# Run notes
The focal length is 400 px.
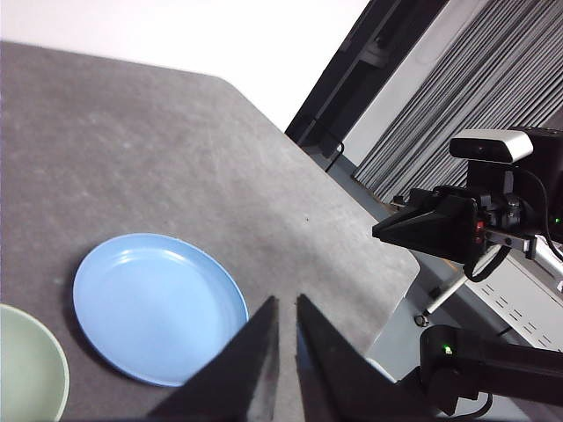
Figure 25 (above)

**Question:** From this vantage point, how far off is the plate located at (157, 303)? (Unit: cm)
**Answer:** 45.7 cm.

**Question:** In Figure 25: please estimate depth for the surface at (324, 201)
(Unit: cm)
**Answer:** 95.3 cm.

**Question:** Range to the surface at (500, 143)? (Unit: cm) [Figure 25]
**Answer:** 34.0 cm.

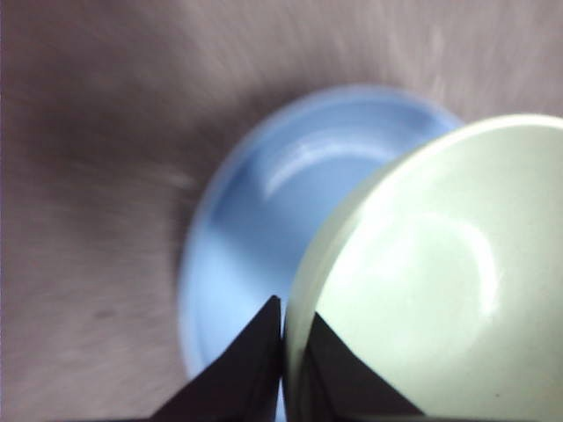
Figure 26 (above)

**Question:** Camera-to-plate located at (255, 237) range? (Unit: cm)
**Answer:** 20.3 cm.

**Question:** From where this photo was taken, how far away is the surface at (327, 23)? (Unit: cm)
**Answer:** 23.3 cm.

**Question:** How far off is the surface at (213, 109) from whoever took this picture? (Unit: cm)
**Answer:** 20.6 cm.

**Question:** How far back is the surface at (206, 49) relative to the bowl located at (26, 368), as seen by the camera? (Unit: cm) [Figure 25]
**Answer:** 76.4 cm.

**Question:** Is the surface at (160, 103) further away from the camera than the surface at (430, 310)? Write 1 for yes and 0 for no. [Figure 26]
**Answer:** 1

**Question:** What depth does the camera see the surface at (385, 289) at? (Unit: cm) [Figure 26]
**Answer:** 16.2 cm.

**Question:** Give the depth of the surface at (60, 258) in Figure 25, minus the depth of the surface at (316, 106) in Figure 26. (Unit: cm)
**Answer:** 23.8 cm.

